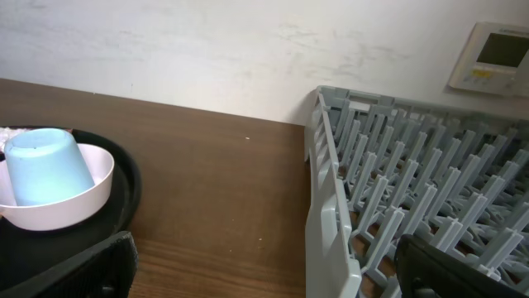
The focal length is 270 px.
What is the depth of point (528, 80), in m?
0.519
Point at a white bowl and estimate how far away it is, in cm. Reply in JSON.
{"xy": [48, 216], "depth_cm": 26.0}
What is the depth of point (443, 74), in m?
0.539
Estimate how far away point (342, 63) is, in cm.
54.8
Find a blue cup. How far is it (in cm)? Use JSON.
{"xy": [50, 176], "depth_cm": 25.8}
